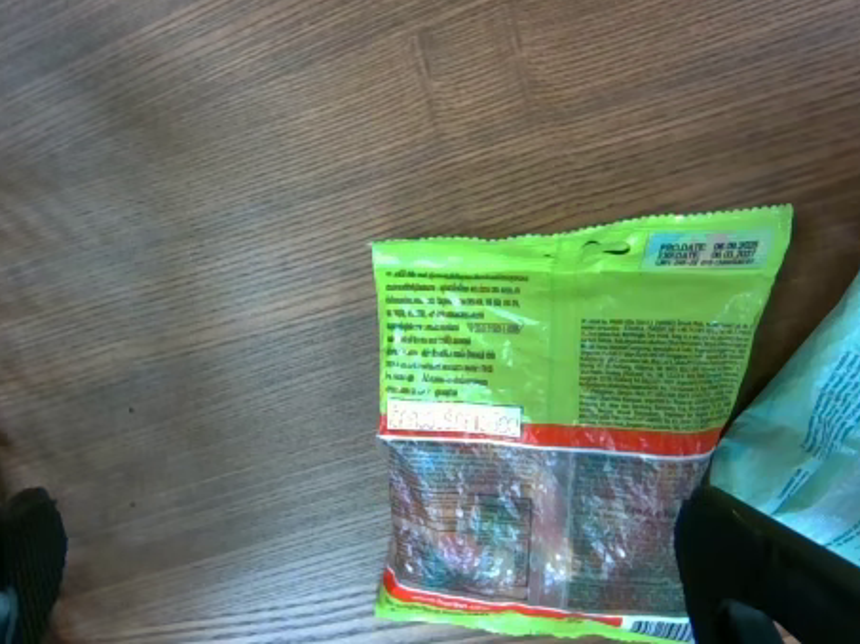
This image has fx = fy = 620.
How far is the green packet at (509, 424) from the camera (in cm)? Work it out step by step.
True size: about 12.3 cm
Opposite edges: (380, 426), (724, 422)
Apparent size = sqrt((724 - 380)^2 + (426 - 422)^2) = 344 px
Depth = focal length * true size / apparent size = 620 * 12.3 / 344 = 22.2 cm
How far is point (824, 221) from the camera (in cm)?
22.9
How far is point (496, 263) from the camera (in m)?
0.220
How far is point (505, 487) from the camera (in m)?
0.228
